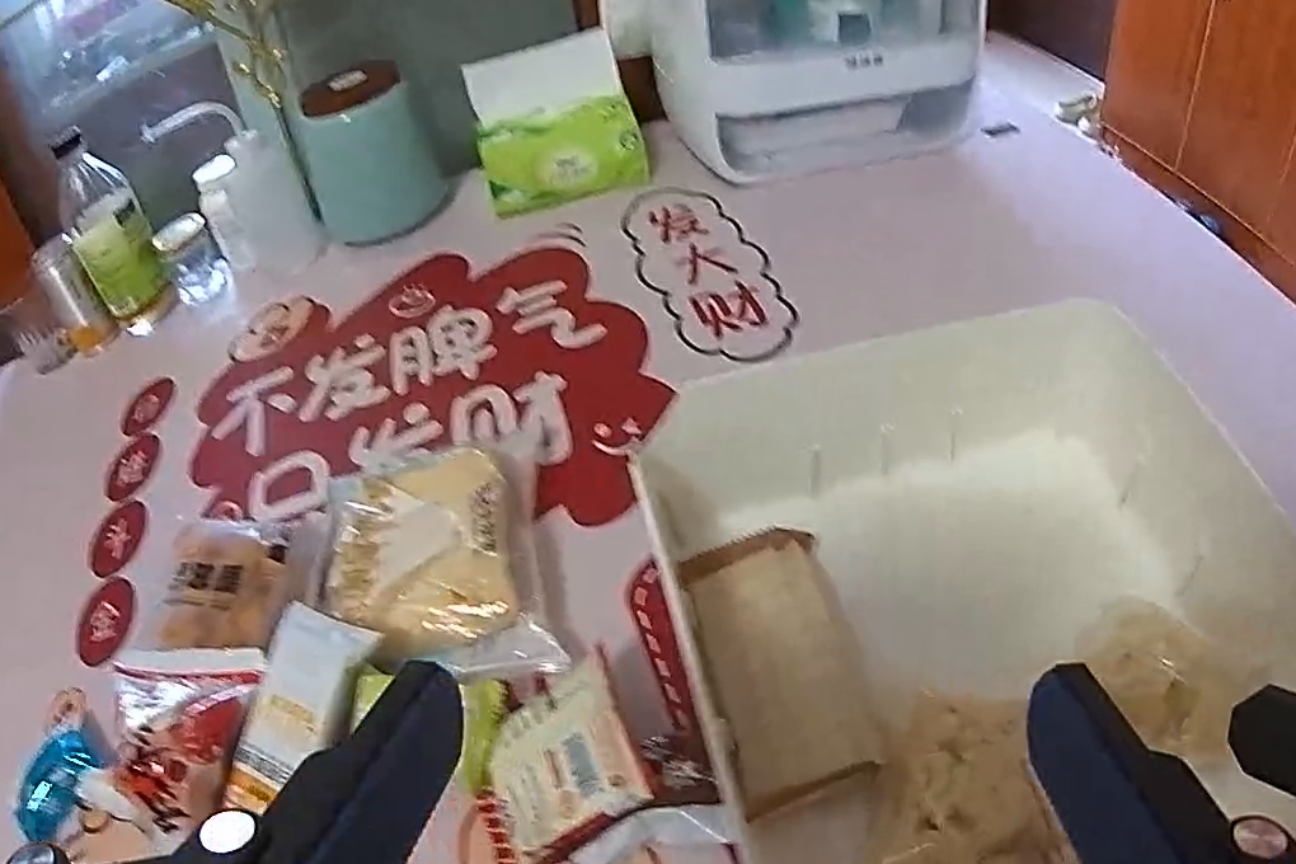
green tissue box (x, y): x=558, y=144
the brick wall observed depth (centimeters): no brick wall in this image
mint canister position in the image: x=365, y=148
